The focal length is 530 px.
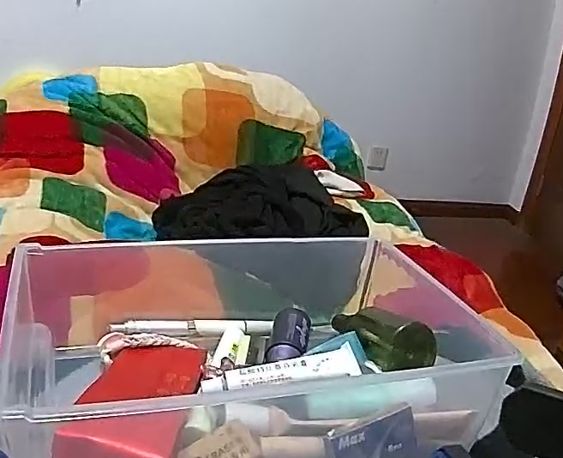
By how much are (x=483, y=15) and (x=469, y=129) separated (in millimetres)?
533

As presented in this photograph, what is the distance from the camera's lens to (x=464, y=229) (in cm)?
232.8

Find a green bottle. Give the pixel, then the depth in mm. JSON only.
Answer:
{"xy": [392, 340], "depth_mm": 304}

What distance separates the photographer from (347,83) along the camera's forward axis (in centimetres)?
197.1

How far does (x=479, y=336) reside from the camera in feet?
0.933

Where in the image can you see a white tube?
(289,371)

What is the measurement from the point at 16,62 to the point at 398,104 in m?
1.446

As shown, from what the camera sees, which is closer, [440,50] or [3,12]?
[3,12]

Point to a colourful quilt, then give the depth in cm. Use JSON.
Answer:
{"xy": [134, 164], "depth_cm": 83.3}

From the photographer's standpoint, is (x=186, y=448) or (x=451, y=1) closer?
(x=186, y=448)

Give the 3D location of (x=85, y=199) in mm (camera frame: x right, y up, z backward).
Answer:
(-282, 48, -727)

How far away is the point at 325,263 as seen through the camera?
0.371m

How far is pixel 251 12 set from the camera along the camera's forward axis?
1712 millimetres

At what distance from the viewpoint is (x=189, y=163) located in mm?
916

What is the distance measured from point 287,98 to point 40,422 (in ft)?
3.080

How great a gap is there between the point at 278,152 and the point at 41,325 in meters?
0.723

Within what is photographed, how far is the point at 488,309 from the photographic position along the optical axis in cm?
71.0

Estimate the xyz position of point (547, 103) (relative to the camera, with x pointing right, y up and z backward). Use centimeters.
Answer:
(128.0, 63.5, -226.2)

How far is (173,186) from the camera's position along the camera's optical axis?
34.34 inches

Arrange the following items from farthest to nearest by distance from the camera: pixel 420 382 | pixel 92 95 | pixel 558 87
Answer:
pixel 558 87 → pixel 92 95 → pixel 420 382

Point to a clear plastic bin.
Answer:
[40, 438]

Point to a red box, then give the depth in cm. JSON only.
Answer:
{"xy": [126, 430], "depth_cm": 17.7}

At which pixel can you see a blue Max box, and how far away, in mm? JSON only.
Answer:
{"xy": [370, 444], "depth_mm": 233}
